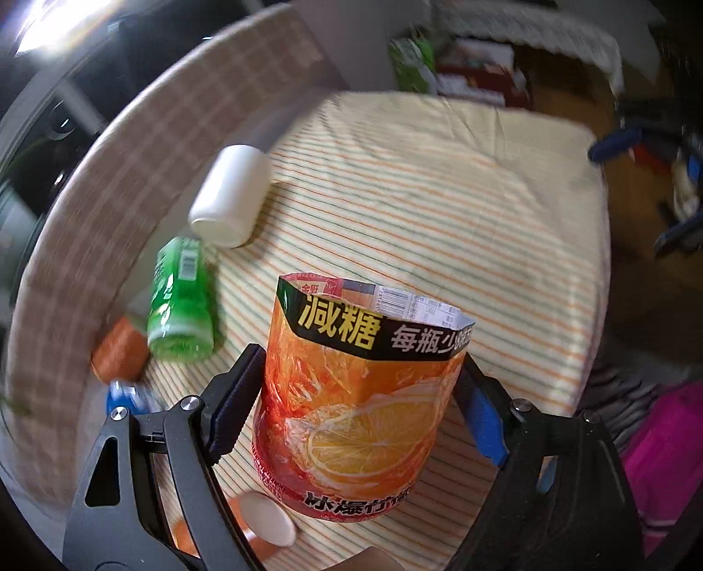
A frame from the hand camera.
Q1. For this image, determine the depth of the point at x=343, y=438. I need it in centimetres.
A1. 7.2 centimetres

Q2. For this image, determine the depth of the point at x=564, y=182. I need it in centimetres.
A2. 19.0 centimetres

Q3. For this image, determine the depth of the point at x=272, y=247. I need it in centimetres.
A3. 25.9 centimetres

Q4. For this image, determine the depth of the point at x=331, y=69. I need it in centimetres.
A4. 39.9 centimetres

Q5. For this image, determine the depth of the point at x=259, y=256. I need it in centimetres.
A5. 25.9 centimetres

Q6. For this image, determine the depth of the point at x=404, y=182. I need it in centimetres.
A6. 24.3 centimetres

